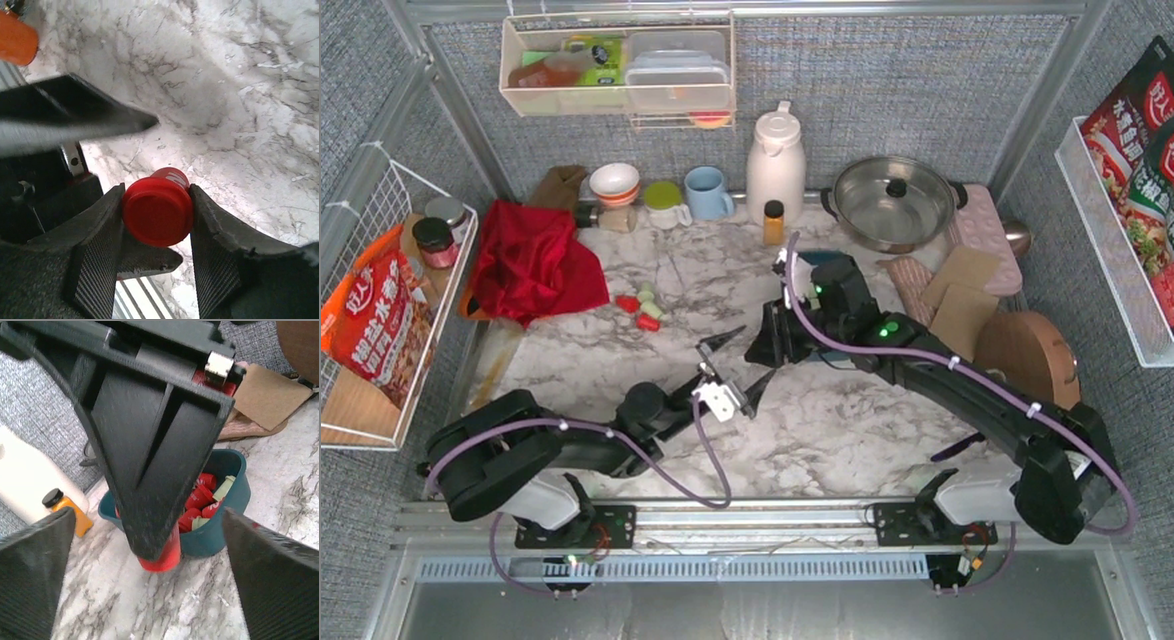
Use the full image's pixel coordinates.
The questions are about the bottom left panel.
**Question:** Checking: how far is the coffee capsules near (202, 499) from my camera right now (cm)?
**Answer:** 40 cm

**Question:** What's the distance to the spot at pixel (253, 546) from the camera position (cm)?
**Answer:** 10 cm

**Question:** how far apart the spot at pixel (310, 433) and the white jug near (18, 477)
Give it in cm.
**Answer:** 53 cm

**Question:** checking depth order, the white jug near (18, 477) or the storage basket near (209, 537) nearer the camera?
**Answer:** The storage basket

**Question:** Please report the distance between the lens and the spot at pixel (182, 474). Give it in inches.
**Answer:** 4 in

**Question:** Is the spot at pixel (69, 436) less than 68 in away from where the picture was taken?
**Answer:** Yes

